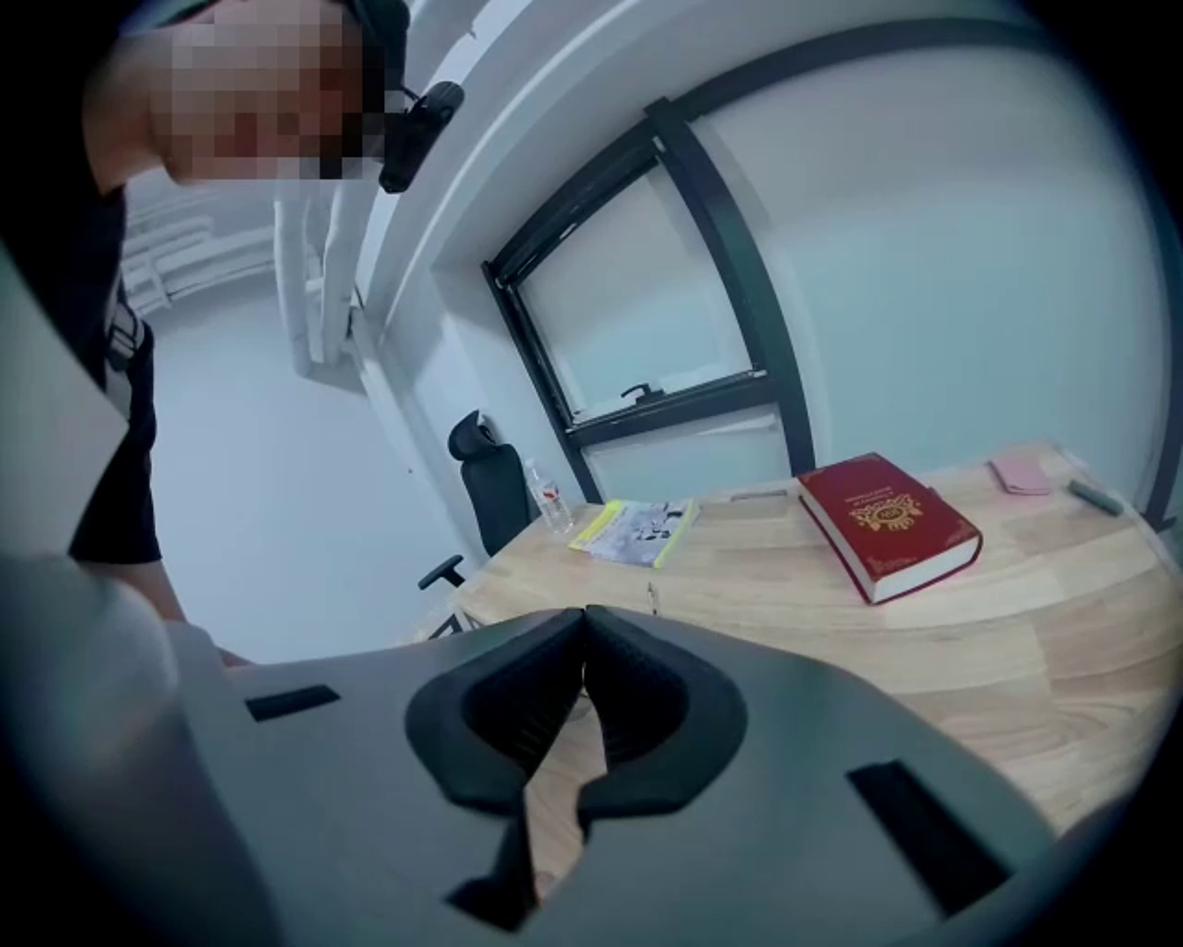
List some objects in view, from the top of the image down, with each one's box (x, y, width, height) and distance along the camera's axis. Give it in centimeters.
- black office chair: [418, 411, 120, 179], 113.8 cm
- clear plastic bottle: [525, 457, 48, 78], 74.0 cm
- magazine: [569, 499, 130, 69], 58.8 cm

